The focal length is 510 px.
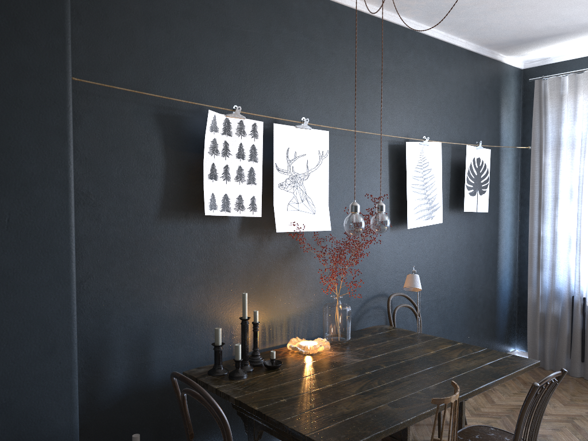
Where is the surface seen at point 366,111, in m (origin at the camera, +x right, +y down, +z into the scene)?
(0.52, -0.84, 3.67)

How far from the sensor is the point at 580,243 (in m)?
4.61

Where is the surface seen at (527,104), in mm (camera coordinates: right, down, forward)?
(2346, -1242, 5105)

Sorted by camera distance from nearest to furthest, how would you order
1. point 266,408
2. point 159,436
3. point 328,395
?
point 266,408, point 328,395, point 159,436

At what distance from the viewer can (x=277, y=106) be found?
314cm

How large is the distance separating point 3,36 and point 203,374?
68.2 inches

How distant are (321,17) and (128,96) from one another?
149 cm

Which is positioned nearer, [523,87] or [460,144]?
[460,144]

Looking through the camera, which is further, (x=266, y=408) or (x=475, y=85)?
(x=475, y=85)

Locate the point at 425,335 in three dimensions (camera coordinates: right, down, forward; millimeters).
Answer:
(873, 705, 3373)

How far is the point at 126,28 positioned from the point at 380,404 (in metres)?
2.14

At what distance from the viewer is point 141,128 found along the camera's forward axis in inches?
102

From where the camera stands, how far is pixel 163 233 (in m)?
2.68

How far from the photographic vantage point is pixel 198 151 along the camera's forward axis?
9.18 feet

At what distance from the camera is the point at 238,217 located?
299 cm

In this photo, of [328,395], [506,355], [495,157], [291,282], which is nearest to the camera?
[328,395]

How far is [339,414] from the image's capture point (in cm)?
210

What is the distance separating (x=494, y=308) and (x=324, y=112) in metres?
2.82

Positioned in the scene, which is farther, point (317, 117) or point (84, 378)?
point (317, 117)

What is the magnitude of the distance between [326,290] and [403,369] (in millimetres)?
718

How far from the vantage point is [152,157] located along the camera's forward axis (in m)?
2.63

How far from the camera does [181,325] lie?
9.10 ft

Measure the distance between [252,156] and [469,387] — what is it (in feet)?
5.46
